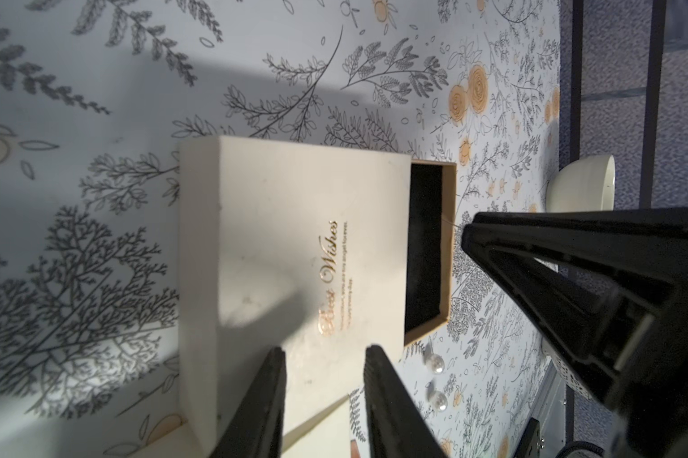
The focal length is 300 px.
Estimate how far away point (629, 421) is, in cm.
10.2
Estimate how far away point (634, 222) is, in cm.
10.9
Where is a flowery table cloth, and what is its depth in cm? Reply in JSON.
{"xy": [85, 41], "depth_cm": 8.8}
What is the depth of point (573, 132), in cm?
51.1
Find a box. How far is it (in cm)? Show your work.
Pixel: (294, 226)
Endpoints: (291, 430), (295, 144)
Size in pixels = √((295 - 291)² + (430 - 144)²) = 286 px
Actual size ≈ 9.0 cm
Depth = focal length · actual size / size in pixels = 300 · 9.0 / 286 = 9.4 cm
